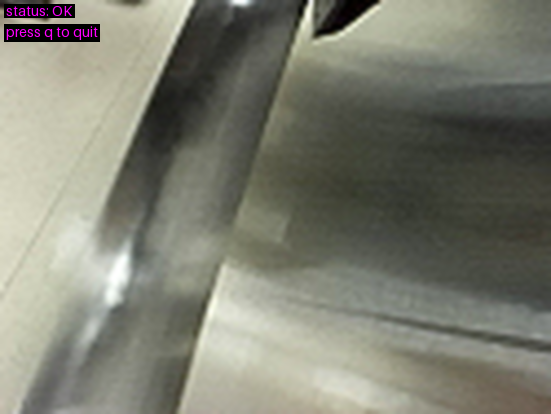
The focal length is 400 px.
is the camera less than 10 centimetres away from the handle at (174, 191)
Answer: nope
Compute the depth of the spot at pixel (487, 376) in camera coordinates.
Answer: 14.3 centimetres
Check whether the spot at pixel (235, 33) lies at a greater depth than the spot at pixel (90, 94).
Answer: nope
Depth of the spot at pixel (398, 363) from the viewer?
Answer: 15.3 centimetres
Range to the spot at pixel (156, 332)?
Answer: 12.4 centimetres
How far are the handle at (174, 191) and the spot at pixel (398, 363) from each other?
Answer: 10.5 centimetres
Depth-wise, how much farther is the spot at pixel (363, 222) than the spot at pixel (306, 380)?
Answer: 3.7 centimetres
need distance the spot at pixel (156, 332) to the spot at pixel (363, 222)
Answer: 11.1 centimetres
